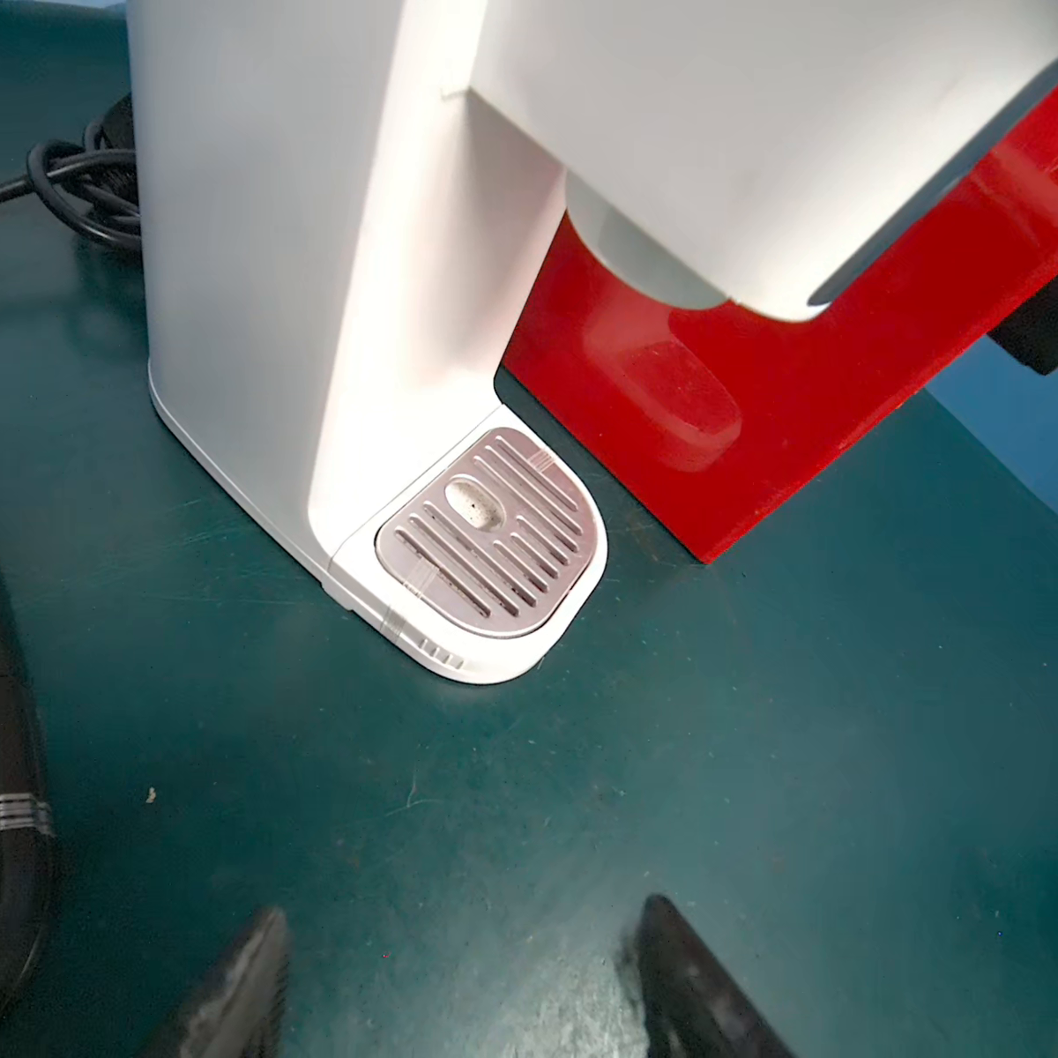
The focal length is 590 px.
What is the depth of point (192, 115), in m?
0.14
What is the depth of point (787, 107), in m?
0.10
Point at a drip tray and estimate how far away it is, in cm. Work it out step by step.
Position in the image: (486, 545)
Edge pixels: (435, 478), (560, 603)
Apparent size = √((560 − 435)² + (603 − 478)²) = 177 px
True size ≈ 6.6 cm
Depth = focal length × true size ÷ apparent size = 590 × 6.6 ÷ 177 = 22.0 cm
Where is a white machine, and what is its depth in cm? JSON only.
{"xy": [362, 141], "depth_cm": 12.2}
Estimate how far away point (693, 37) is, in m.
0.10
